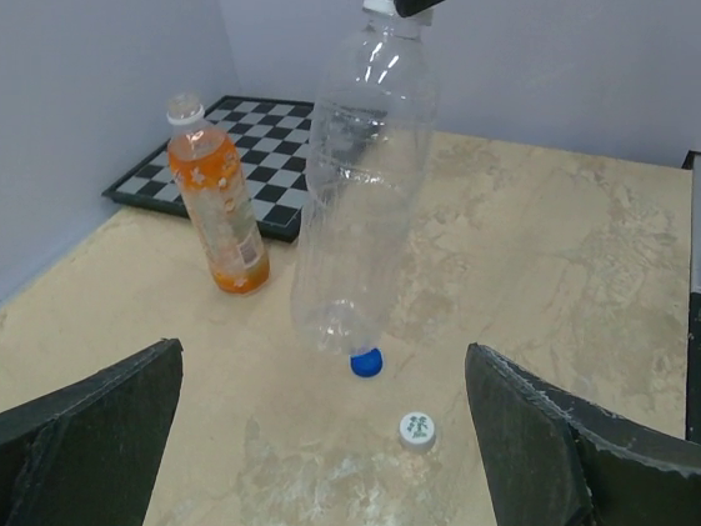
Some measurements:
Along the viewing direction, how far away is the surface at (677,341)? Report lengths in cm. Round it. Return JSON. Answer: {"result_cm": 45}
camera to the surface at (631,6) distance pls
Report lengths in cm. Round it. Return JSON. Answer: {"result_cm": 57}
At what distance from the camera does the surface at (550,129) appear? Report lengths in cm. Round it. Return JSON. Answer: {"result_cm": 70}
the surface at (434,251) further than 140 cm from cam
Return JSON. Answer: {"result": false}
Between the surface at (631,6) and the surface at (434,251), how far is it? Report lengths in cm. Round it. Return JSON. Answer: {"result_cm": 37}
